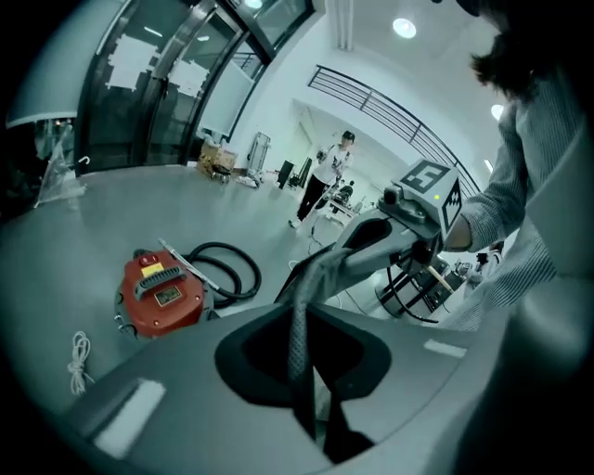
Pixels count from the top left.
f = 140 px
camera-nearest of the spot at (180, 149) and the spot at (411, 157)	spot at (180, 149)
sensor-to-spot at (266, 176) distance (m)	4.3
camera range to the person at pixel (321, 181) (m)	1.9
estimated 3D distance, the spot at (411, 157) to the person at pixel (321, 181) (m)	3.3
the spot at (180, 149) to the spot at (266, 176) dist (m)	2.8
